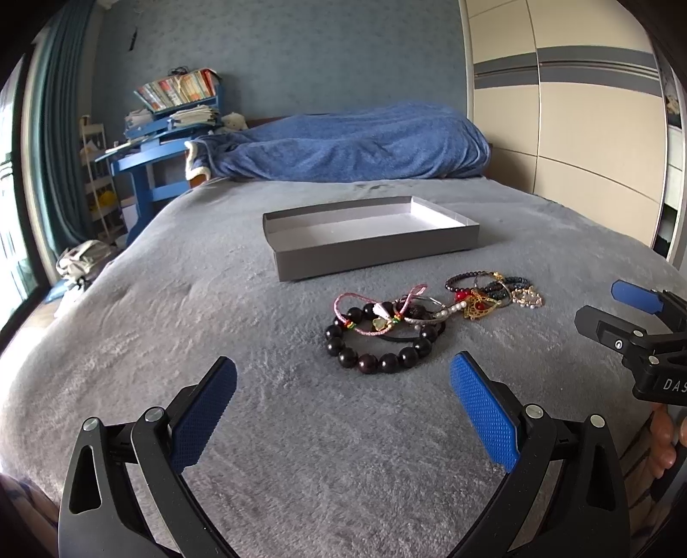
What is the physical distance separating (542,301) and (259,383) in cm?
28.9

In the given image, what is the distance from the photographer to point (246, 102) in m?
1.45

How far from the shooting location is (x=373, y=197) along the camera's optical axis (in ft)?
2.15

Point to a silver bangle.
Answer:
[419,307]

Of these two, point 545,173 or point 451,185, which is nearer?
point 451,185

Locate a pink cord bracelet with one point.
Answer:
(365, 307)

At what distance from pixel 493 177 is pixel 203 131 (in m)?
1.97

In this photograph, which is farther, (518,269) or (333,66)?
(333,66)

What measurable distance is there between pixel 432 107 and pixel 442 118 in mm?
207

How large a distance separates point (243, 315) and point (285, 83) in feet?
6.22

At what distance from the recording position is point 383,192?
0.71 m

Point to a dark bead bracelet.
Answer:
[378, 346]

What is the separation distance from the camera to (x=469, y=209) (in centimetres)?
57.8

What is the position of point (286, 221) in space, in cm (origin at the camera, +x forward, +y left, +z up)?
(43.4, 9.6, 10.6)

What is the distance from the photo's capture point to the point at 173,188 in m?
1.51

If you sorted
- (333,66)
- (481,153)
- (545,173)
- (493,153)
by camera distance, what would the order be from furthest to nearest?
(493,153) → (333,66) → (545,173) → (481,153)

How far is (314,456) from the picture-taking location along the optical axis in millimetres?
118

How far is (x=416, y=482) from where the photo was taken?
0.325 feet

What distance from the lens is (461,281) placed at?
28.1 cm

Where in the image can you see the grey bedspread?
(301, 451)

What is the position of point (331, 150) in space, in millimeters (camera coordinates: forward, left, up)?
(1014, 49, 561)
